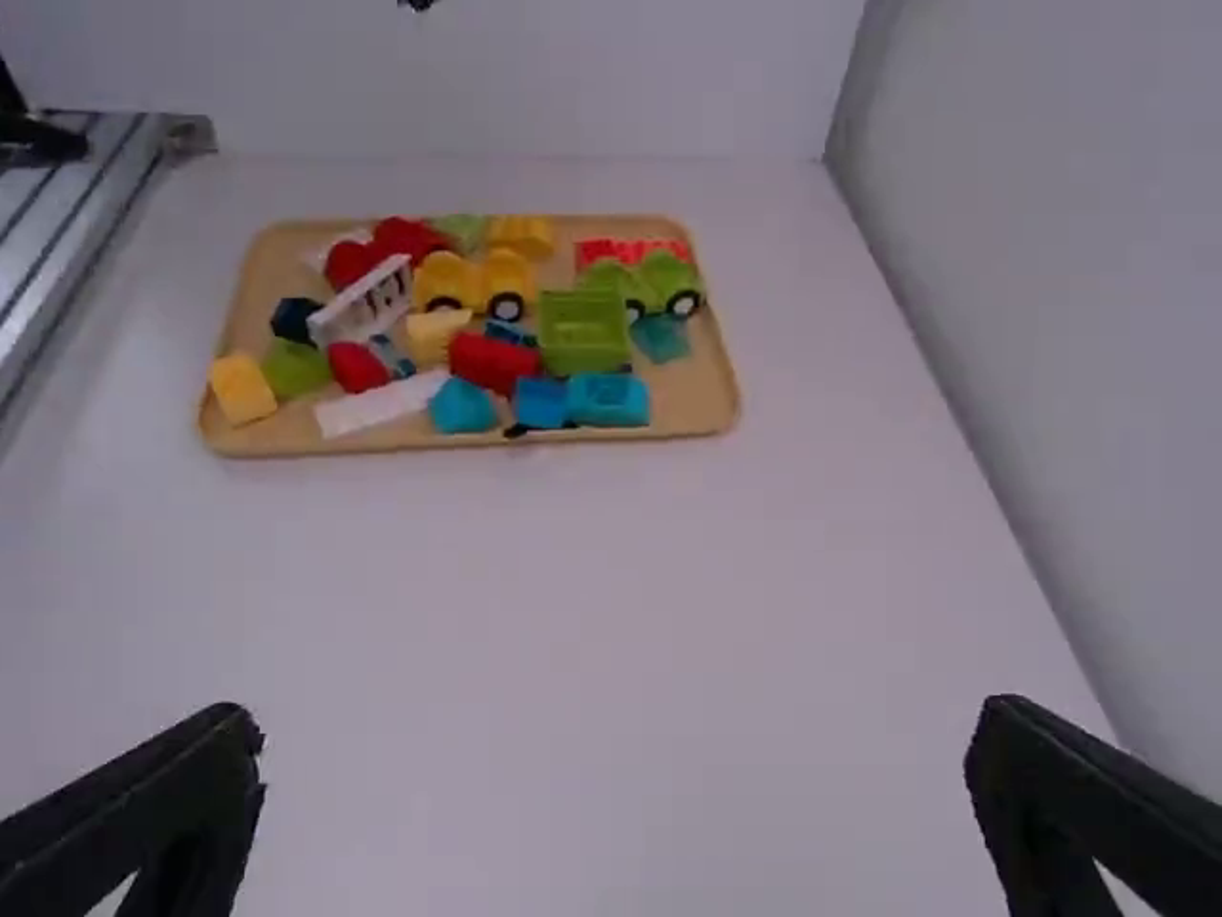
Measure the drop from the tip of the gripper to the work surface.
0.300 m.
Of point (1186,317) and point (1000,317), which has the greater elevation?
Point (1186,317).
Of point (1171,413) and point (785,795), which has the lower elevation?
Point (785,795).
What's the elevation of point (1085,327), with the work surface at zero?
0.114 m.
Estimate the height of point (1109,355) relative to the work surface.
0.115 m.
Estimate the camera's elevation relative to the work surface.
0.395 m.
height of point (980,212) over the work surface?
0.102 m.
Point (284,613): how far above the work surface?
0.000 m.
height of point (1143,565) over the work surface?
0.054 m.
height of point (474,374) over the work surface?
0.020 m.
